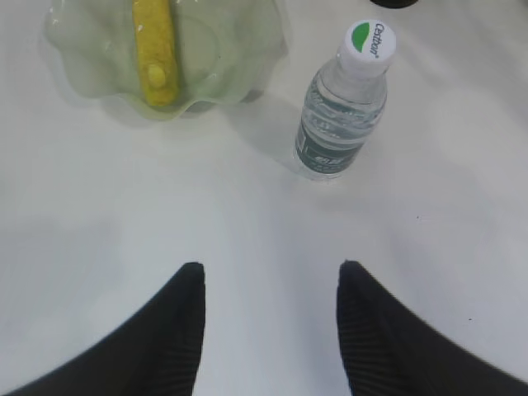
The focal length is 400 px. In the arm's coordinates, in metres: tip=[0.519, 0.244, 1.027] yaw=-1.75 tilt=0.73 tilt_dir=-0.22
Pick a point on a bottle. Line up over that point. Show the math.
Bottle: pixel (345, 99)
Where the gripper would land: (255, 321)
Error right in the image ≈ 0.054 m
Error up in the image ≈ 0.137 m
Image right, in the arm's axes = (cos(yaw), sin(yaw)) = (cos(-1.75), sin(-1.75)) = (-0.178, -0.984)
Image up, in the arm's axes = (-sin(yaw), cos(yaw)) = (0.984, -0.178)
Move = error right × image right + error up × image up = 0.054 × (-0.178, -0.984) + 0.137 × (0.984, -0.178) = (0.125, -0.078) m
Target = tip + move = (0.519, 0.244) + (0.125, -0.078) = (0.644, 0.166) m
Length of the move = √(0.125² + (-0.078)²) = 0.147 m
Already lined up (within 0.02 m)? 0.147 ≥ 0.02, so no
